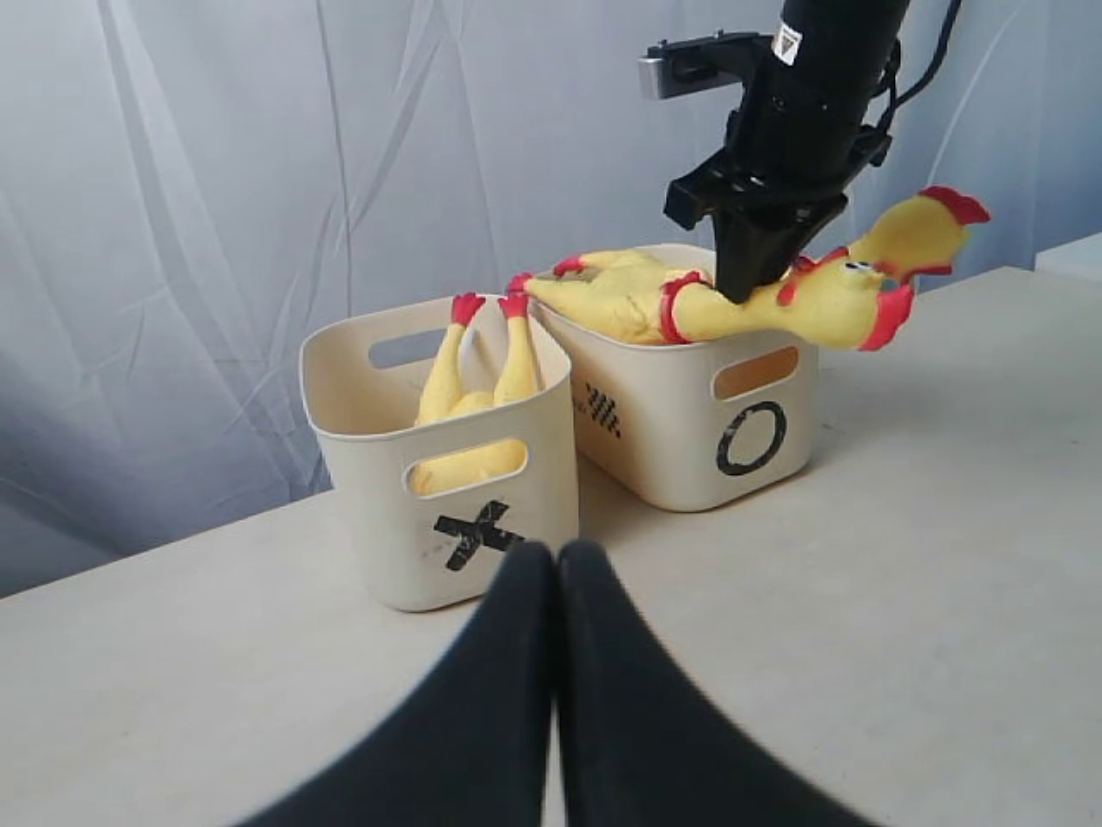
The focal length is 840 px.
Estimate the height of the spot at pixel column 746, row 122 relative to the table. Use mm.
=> 294 millimeters
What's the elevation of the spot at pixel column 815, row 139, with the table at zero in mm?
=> 283 millimeters
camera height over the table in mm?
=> 366 millimeters
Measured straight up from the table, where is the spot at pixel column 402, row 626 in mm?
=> 0 millimeters
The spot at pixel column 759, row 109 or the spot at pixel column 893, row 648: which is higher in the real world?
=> the spot at pixel column 759, row 109
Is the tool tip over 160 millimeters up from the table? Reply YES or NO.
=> YES
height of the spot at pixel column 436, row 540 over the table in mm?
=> 60 millimeters
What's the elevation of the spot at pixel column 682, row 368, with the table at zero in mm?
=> 128 millimeters
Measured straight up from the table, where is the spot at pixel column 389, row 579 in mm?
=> 31 millimeters
